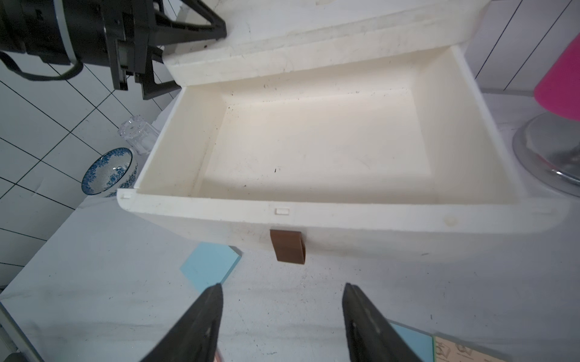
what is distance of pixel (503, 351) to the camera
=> approx. 22.2 centimetres
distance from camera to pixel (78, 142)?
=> approx. 50.8 centimetres
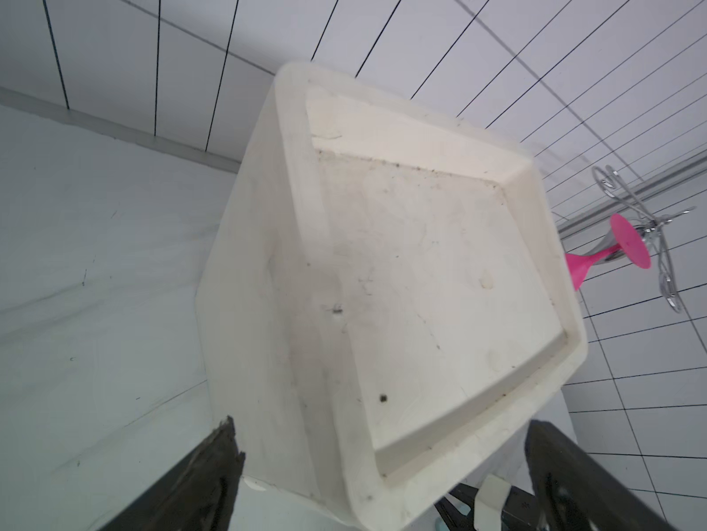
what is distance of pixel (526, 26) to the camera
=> approx. 31.8 centimetres
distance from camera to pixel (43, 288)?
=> approx. 28.9 centimetres
